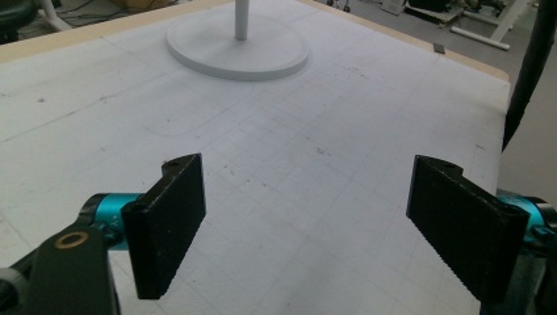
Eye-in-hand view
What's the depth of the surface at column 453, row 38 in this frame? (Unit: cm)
243.1 centimeters
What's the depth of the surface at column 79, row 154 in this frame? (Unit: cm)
24.3 centimeters
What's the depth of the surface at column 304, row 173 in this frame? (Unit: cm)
26.3 centimeters
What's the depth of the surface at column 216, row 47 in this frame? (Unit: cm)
38.9 centimeters
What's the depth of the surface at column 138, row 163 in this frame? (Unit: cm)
24.5 centimeters
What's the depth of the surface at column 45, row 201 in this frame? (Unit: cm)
20.8 centimeters
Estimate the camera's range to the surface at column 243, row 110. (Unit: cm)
31.6 centimeters
